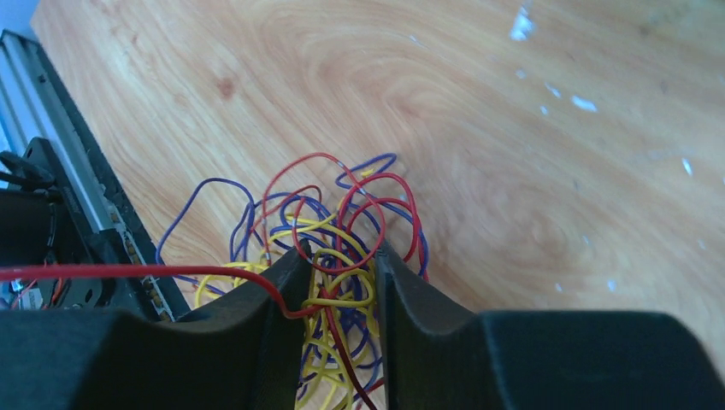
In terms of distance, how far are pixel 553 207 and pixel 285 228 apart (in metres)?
0.12

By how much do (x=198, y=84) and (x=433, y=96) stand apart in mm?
169

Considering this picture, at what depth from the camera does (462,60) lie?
16.1 cm

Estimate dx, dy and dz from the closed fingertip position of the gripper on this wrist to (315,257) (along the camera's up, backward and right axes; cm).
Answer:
(-0.3, -0.2, -1.2)

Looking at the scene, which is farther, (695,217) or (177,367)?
(695,217)

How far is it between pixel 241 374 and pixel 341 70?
0.17 metres

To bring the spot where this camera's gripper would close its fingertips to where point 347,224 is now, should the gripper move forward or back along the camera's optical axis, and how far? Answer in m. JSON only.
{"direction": "forward", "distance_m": 0.019}

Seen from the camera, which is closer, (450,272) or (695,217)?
(695,217)

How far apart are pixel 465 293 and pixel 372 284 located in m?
0.04

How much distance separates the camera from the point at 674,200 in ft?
0.39

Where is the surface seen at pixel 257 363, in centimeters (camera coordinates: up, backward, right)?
(-2.9, -6.6, -1.8)

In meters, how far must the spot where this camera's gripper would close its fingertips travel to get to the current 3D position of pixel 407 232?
0.03

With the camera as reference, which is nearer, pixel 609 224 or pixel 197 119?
pixel 609 224

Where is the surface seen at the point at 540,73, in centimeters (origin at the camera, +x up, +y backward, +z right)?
(5.1, -14.4, 7.2)

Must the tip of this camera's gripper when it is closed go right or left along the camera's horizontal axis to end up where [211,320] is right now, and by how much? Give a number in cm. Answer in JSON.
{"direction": "left", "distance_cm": 2.2}

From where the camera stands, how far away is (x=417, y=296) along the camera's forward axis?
0.09 meters

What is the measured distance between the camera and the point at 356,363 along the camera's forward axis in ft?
0.53

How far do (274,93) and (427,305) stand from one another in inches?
6.71

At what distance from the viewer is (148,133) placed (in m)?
0.27

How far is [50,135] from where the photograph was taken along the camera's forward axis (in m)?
0.35

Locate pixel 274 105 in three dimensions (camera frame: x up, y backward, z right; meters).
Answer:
(0.056, -0.212, -0.049)

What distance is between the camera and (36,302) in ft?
1.01

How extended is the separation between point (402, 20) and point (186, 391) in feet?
0.59

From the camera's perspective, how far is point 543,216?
0.14 m

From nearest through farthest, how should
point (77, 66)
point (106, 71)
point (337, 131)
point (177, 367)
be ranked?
point (177, 367), point (337, 131), point (106, 71), point (77, 66)

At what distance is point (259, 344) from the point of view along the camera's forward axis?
0.223 feet

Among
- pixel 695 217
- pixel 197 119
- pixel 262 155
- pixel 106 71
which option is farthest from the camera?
pixel 106 71
